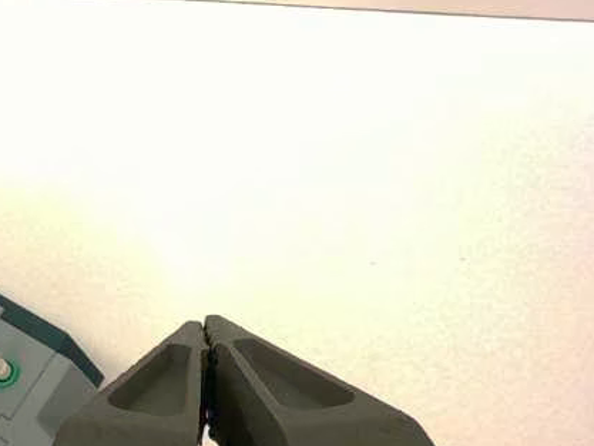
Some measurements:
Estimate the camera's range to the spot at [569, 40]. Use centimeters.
49.0 cm.
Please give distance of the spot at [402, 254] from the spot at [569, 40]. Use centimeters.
22.0 cm.
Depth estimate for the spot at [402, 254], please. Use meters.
0.399 m.
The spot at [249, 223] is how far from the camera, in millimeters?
408 mm.
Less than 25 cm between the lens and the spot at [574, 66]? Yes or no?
No.
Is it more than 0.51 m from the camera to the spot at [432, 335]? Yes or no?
No.
